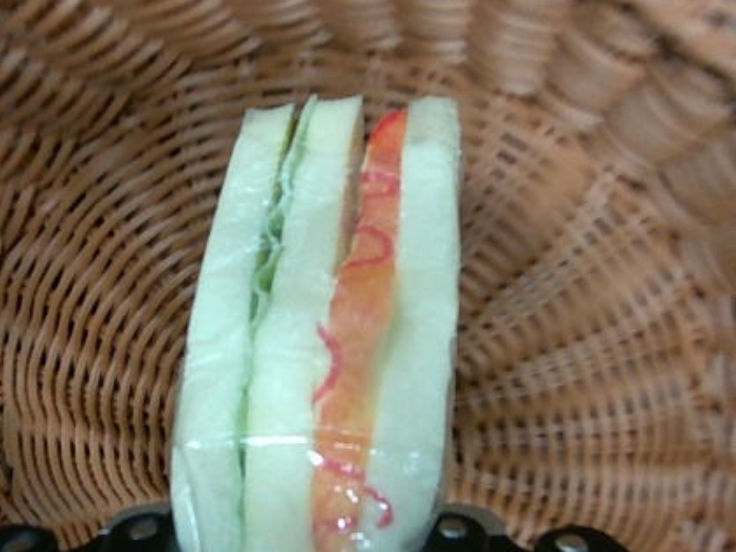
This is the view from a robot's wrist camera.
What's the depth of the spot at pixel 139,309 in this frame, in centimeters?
20.0 cm
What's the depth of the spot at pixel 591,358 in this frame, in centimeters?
18.8 cm
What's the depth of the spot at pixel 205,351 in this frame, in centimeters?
12.7 cm
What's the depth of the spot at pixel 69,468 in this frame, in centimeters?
21.5 cm
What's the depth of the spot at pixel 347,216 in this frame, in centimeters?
13.9 cm
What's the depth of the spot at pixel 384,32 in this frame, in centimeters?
16.4 cm
